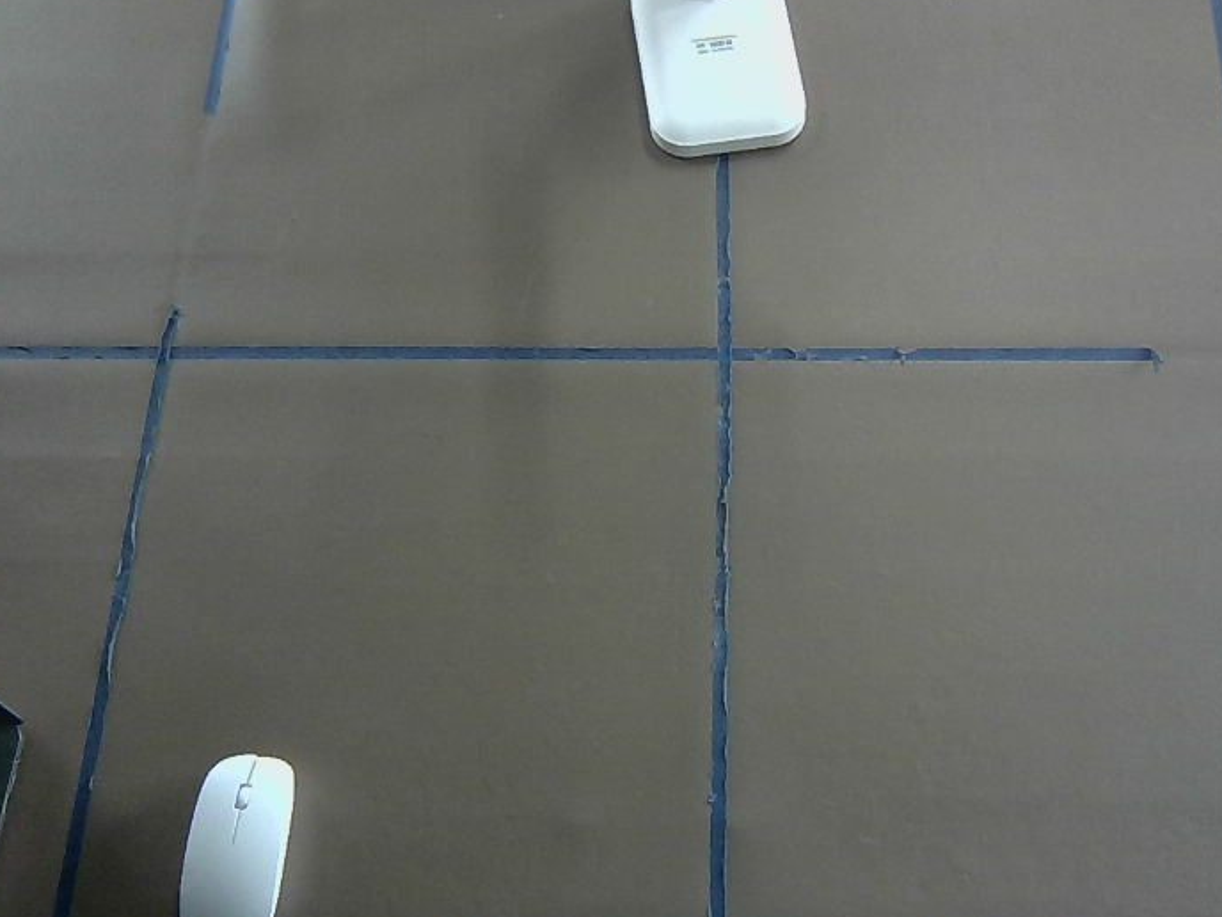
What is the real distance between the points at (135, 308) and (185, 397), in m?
0.083
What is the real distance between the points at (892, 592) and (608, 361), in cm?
26.5
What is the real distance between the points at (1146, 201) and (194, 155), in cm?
73.5
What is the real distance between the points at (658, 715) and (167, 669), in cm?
32.7
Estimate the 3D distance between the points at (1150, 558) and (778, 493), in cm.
26.0
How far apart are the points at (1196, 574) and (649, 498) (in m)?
0.381
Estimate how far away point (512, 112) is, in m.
0.977
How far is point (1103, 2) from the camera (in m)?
1.020
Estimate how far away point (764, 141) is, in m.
0.949
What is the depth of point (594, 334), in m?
0.901
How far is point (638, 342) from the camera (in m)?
0.901
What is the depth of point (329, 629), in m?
0.823
